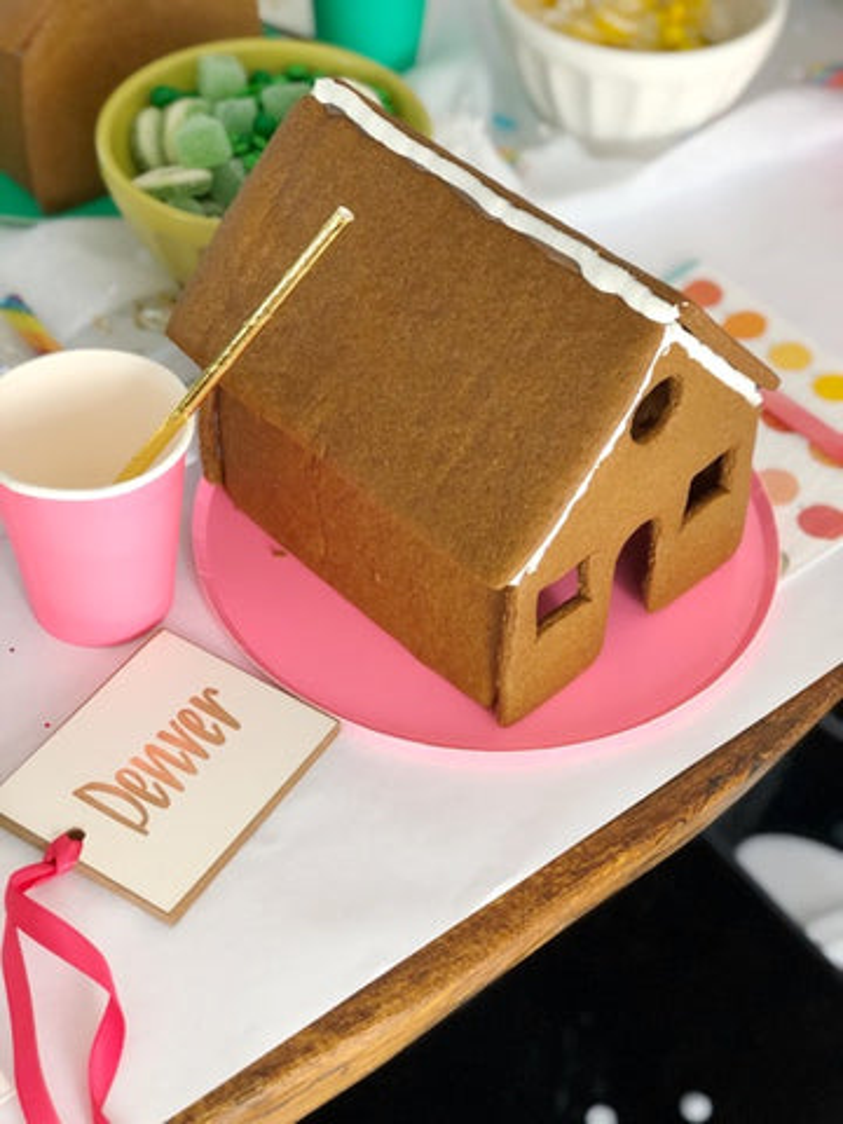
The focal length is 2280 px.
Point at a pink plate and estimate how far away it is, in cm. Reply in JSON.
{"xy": [422, 696], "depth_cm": 81.7}
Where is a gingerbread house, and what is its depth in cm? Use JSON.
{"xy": [464, 403], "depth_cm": 75.9}
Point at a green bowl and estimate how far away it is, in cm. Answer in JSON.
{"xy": [181, 71], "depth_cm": 104.0}
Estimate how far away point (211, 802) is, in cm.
78.4
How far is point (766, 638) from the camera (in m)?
0.851
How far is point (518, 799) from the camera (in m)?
0.791
